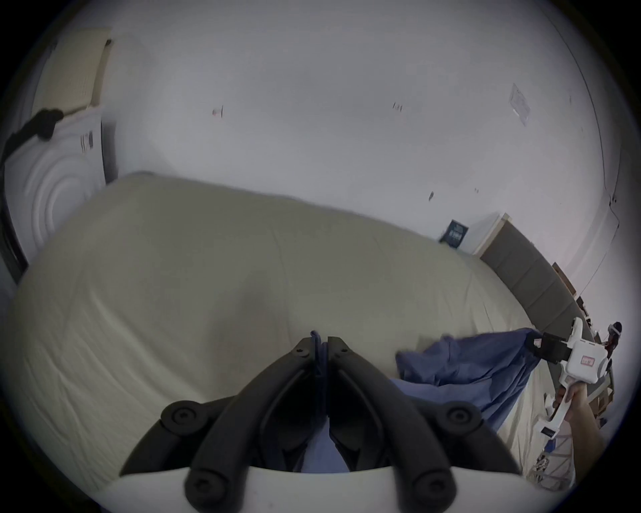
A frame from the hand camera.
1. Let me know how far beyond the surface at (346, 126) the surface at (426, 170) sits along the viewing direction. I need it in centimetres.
10.1 centimetres.
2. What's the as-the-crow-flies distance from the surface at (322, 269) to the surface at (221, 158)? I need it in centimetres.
57.9 centimetres.
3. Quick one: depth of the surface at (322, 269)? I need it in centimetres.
50.9 centimetres.
